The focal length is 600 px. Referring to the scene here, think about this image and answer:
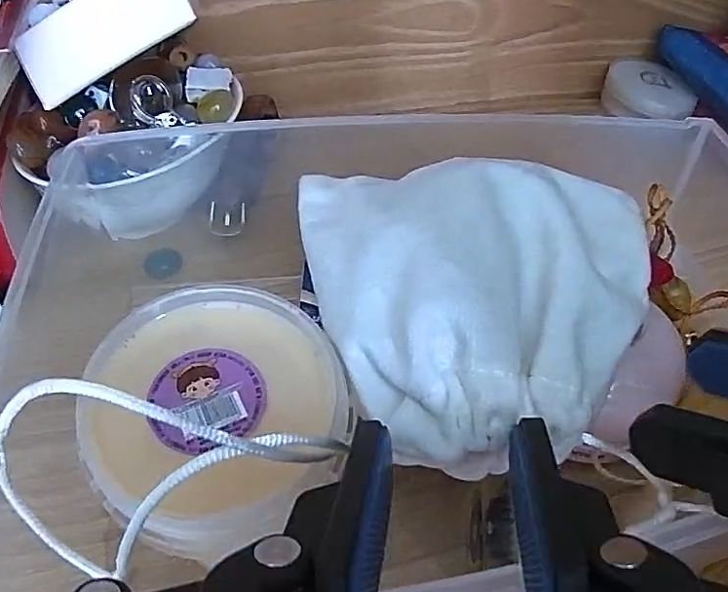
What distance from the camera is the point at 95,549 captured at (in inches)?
6.60

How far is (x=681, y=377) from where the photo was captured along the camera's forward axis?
0.565 ft

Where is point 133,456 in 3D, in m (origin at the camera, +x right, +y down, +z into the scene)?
(-0.053, 0.036, 0.124)

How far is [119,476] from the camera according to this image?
0.12 meters

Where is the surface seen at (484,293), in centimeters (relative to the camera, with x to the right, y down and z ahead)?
(2.8, -0.1, 13.6)

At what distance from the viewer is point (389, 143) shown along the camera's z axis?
0.21 meters

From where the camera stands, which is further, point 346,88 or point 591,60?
point 591,60

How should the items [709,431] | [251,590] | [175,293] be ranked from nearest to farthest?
[251,590] → [709,431] → [175,293]

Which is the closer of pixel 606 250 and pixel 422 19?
pixel 606 250

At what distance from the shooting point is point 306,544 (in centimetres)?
8.6

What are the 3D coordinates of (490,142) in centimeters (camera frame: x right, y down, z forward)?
(4.5, -5.6, 21.0)

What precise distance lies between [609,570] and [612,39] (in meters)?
0.38

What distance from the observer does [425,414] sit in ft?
0.43

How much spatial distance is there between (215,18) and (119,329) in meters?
0.20

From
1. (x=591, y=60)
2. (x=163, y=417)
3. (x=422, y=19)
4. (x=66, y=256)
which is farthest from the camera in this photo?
(x=591, y=60)

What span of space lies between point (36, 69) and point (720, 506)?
0.26 m

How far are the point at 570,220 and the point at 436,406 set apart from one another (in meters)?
0.06

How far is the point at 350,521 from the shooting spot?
0.296 ft

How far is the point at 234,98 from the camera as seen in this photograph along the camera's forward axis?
9.86 inches

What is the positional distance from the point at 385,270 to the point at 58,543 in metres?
0.10

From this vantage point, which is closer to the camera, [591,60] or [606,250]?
[606,250]

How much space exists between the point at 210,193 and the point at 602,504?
0.594ft

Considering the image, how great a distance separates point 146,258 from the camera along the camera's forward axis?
24.9 centimetres
